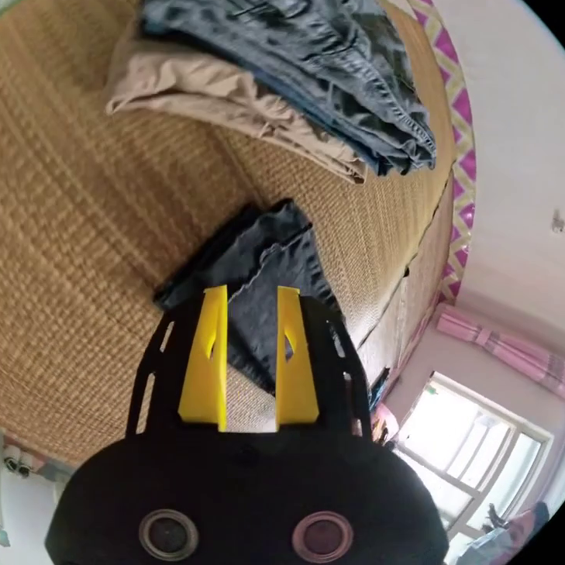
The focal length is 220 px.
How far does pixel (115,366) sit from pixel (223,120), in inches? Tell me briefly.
In the real scene, pixel (223,120) and pixel (115,366) are separated by 16.3 inches, point to point.
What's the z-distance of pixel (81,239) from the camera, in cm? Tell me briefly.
Relative to the camera, pixel (81,239) sits at a depth of 19.4 centimeters.
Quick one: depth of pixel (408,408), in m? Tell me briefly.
Measured from the camera, pixel (408,408) is 2.397 meters away.
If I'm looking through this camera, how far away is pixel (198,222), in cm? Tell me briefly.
Pixel (198,222) has a depth from the camera of 30.0 centimeters.
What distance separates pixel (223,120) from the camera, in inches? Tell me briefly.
Along the camera's viewing axis, pixel (223,120) is 10.3 inches out.
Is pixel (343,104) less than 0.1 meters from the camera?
no
